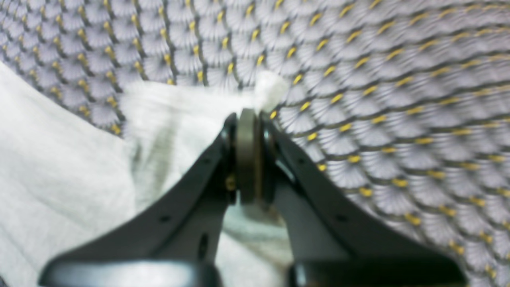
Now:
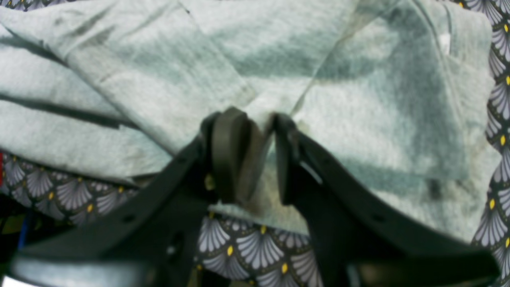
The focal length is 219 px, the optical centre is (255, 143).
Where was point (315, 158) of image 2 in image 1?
on the gripper
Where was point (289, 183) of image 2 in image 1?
on the gripper
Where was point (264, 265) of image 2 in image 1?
out of view
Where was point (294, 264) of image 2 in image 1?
out of view
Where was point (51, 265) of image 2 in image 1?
on the gripper
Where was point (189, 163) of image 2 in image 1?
on the gripper
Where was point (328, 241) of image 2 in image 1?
on the gripper
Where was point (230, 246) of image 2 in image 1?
out of view
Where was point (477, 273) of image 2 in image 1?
on the gripper
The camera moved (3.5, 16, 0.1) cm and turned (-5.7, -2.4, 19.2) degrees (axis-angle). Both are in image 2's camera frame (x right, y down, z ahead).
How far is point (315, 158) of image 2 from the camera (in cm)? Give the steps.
Same point in image 1: it moves with the camera, so can't triangulate
Estimated depth ≈ 8.2 cm
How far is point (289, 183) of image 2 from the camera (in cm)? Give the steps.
Same point in image 1: it moves with the camera, so can't triangulate
Estimated depth ≈ 9.3 cm
